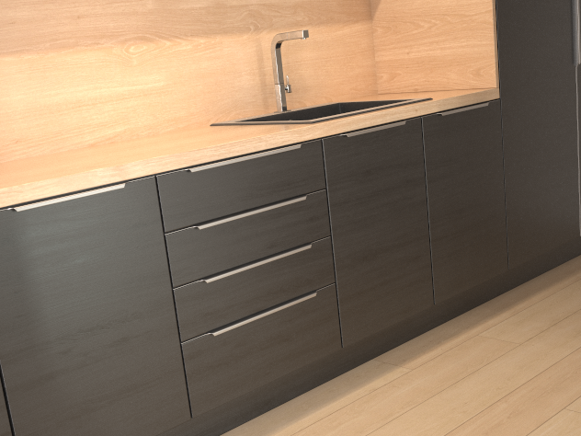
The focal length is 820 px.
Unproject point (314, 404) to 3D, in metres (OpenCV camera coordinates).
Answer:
(0.08, 0.58, 2.53)

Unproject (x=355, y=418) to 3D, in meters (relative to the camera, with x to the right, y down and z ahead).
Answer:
(0.19, 0.59, 2.41)

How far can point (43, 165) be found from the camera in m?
2.23

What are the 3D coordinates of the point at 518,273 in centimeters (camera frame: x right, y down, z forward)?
(97, 24, 348)

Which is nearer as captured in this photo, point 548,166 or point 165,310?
point 165,310

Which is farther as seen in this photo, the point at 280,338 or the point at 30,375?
the point at 280,338

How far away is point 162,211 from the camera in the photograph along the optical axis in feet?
6.99

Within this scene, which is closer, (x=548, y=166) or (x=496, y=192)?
(x=496, y=192)

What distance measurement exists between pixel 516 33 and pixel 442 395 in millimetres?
1515

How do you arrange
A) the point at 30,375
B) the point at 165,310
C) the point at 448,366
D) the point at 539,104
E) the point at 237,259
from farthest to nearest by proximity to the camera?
the point at 539,104 → the point at 448,366 → the point at 237,259 → the point at 165,310 → the point at 30,375

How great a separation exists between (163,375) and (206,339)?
0.17m

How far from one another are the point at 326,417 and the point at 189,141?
92 centimetres

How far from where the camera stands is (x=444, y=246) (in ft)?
9.87

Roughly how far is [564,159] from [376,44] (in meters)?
0.96

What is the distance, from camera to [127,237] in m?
2.06

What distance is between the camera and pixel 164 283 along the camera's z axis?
2.15 m

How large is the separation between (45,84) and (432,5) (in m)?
1.59

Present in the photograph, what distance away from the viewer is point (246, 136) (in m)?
2.38

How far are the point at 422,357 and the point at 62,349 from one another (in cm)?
133

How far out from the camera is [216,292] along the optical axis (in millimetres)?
2276

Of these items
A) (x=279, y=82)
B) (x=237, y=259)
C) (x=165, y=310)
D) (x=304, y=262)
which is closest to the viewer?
(x=165, y=310)

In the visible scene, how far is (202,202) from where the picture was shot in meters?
2.22

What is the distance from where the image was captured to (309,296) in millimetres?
2517
